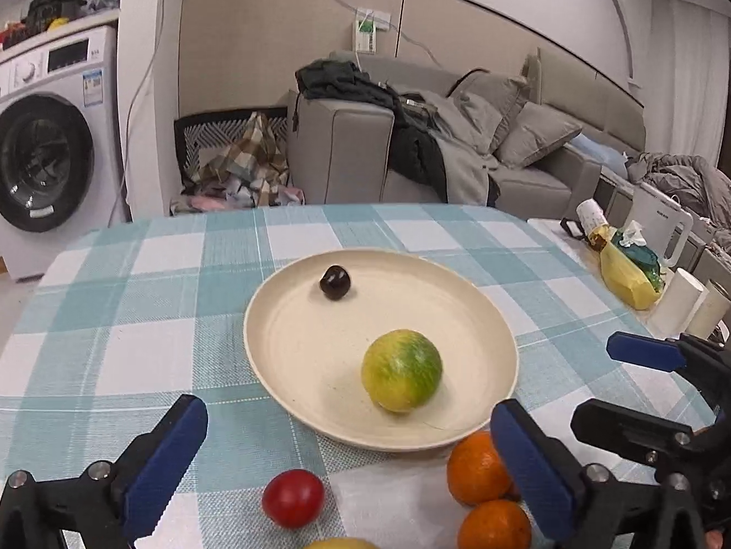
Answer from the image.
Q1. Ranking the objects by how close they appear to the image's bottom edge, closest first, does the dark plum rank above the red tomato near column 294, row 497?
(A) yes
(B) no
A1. B

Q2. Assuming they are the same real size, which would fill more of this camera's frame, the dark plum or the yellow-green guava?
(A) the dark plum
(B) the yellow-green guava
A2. B

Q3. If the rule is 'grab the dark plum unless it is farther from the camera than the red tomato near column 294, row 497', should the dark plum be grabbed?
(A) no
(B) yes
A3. A

